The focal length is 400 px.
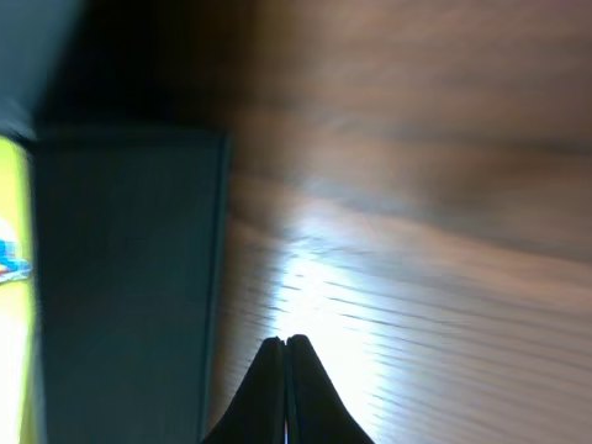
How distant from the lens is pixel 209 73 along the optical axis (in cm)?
14.7

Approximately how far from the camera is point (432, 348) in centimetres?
13.8

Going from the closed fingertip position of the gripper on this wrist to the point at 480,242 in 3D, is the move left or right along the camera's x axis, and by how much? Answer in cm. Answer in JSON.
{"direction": "right", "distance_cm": 6.0}

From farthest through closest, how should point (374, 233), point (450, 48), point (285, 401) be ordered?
point (374, 233) > point (450, 48) > point (285, 401)

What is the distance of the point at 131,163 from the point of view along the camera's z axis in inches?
4.28

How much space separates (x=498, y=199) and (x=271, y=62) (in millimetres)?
85

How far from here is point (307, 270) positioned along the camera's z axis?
149 mm

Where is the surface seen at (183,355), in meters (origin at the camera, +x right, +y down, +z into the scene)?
(-0.044, 0.052, 0.154)

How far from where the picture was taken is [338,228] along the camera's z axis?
14.1 cm

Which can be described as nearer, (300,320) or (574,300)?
(574,300)

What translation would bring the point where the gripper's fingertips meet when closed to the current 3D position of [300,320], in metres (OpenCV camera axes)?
(0.006, 0.003, 0.060)

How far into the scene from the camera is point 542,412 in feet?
0.421

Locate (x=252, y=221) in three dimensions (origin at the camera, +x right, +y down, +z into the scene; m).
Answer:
(-0.017, 0.000, 0.154)

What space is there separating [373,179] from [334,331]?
58 millimetres

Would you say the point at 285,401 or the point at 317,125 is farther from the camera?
the point at 317,125

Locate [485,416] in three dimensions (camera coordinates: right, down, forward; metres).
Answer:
(0.063, 0.065, 0.136)

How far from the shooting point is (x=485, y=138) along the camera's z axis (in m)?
0.118

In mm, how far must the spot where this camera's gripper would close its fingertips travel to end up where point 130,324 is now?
56

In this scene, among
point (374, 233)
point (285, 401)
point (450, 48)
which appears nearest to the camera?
point (285, 401)

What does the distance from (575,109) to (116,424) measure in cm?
16.7

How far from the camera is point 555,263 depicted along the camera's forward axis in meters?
0.118

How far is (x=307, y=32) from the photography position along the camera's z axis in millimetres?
131

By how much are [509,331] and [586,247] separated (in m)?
0.033

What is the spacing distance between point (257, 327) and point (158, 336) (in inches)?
1.62

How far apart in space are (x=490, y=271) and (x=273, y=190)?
77mm

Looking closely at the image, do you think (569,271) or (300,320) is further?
(300,320)

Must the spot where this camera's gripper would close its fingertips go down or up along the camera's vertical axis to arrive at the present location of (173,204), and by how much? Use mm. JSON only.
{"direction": "up", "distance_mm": 40}
